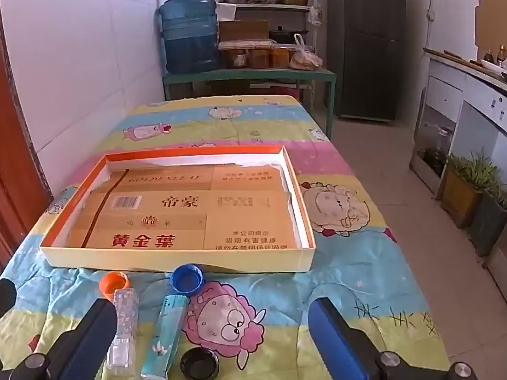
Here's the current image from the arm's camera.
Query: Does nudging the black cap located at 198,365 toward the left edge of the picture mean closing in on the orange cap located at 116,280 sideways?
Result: yes
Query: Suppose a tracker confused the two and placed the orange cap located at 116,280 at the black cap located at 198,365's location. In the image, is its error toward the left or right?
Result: right
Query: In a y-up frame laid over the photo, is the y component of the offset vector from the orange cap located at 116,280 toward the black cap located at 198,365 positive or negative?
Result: negative
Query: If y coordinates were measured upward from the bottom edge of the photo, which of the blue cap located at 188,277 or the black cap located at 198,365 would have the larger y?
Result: the blue cap
